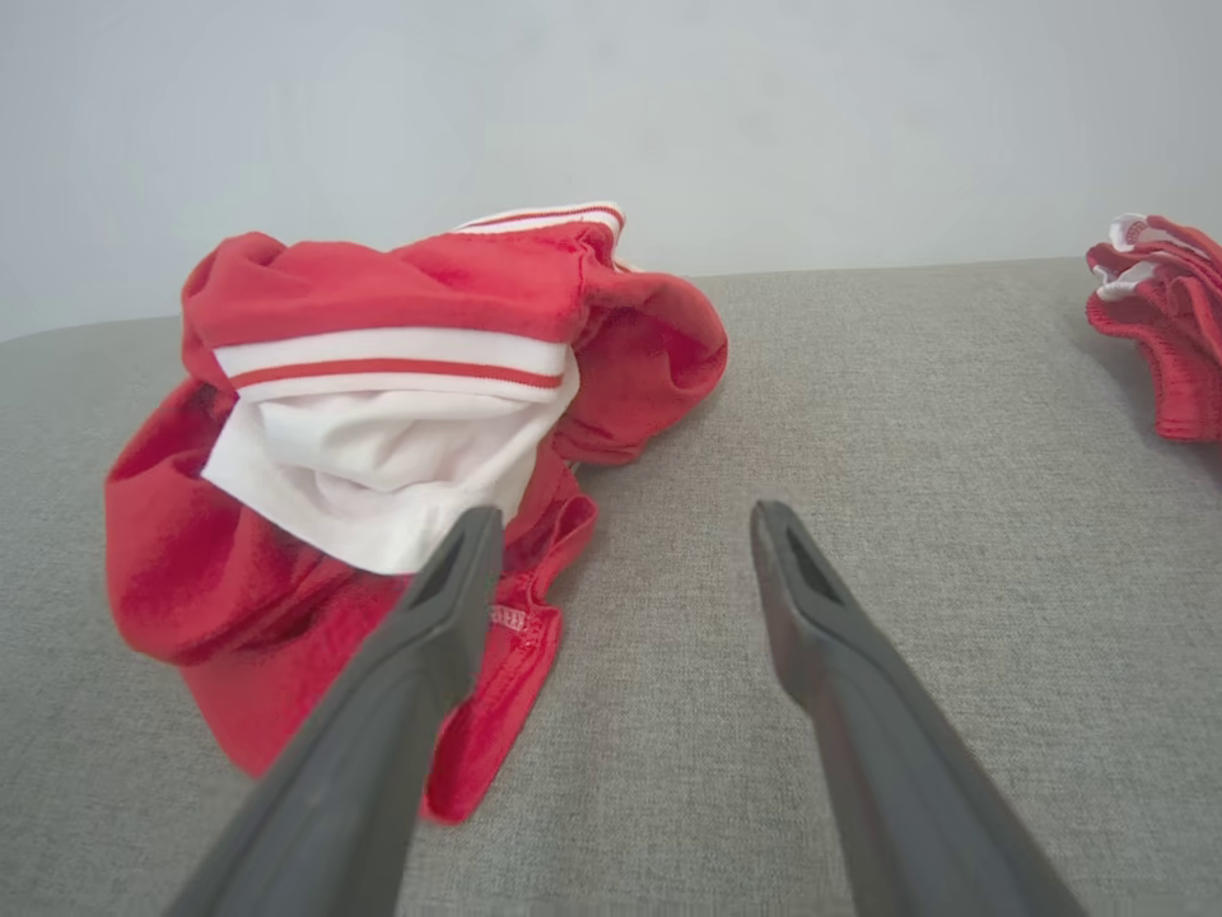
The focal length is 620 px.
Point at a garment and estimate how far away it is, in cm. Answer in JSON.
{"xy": [452, 364], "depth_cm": 16.4}
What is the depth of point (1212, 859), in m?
0.14
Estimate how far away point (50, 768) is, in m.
0.19
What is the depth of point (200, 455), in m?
0.18
